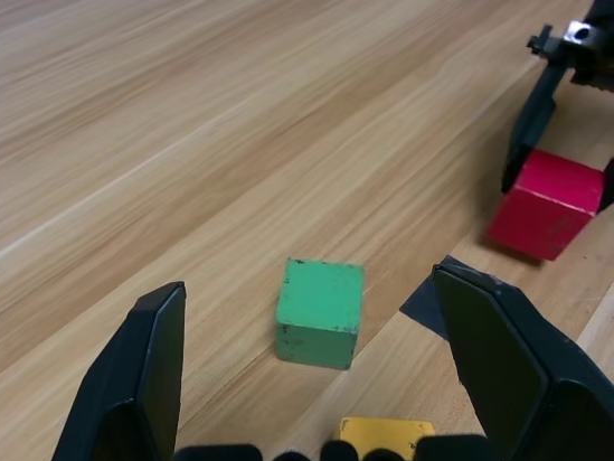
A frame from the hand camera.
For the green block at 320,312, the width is 41 millimeters.
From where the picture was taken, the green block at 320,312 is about 212 millimeters away.
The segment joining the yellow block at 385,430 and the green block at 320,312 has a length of 59 millimeters.
